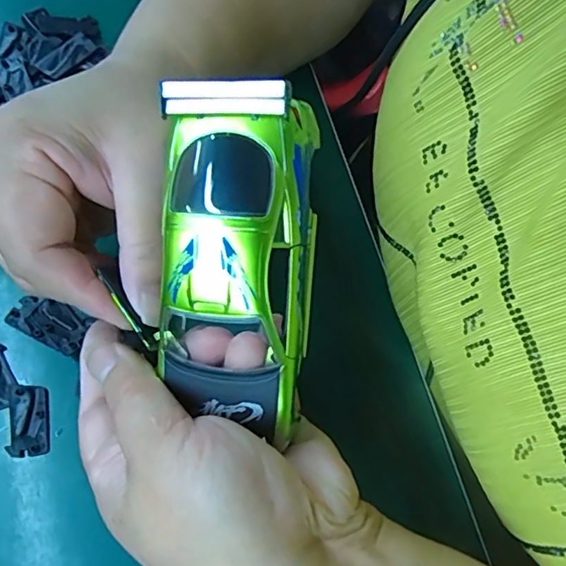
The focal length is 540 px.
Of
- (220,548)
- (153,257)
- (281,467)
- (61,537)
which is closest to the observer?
(220,548)

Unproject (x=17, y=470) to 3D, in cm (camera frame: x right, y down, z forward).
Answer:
(-12.6, 8.9, 25.2)

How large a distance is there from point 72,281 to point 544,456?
0.567 ft

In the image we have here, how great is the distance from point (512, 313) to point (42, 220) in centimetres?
16.5

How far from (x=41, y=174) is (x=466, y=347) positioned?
0.164 m

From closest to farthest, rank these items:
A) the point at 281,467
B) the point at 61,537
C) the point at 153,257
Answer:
the point at 281,467
the point at 153,257
the point at 61,537

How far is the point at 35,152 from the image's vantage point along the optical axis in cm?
18.5

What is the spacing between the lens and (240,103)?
173 mm

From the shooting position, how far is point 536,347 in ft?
0.596

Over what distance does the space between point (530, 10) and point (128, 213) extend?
151 mm

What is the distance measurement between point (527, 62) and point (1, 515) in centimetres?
28.5

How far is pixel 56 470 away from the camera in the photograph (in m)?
0.255

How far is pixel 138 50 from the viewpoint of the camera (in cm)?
22.9

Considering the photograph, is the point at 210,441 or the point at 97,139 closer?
the point at 210,441

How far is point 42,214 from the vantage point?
186mm

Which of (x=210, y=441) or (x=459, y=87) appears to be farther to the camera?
(x=459, y=87)

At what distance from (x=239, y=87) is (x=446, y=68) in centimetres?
8.3

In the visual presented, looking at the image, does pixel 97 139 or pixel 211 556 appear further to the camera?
pixel 97 139

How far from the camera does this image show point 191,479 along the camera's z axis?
163 mm

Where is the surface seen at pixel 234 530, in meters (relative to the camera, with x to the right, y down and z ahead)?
(-0.014, 0.073, 0.157)

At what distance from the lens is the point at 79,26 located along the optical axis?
1.099 feet

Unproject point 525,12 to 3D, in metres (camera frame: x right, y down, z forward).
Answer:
(0.079, -0.088, 0.180)

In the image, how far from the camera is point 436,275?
213mm
